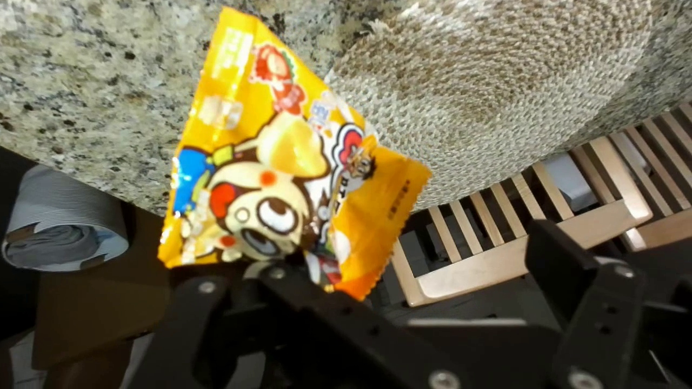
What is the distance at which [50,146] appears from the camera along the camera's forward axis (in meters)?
0.306

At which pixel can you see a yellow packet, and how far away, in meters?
(271, 173), 0.133 meters

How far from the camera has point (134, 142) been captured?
1.075 feet

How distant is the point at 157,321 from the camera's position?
1.594 metres

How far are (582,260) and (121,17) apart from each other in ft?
0.887

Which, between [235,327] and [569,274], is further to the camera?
[569,274]

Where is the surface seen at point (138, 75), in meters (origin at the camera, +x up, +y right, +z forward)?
(0.083, -0.145, 0.275)

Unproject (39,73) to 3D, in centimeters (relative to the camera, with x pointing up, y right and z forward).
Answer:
(7.8, -19.7, 25.4)

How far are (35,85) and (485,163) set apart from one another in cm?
47.4

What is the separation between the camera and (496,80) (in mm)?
382

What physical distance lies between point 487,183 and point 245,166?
0.520 metres

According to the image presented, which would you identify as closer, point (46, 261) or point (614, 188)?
point (614, 188)

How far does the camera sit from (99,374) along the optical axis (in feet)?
6.119

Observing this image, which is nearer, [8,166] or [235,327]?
[235,327]

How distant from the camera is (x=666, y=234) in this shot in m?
0.976

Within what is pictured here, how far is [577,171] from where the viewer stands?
1216 millimetres

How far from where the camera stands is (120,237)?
1.680 meters

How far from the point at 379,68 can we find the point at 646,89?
1.247 feet
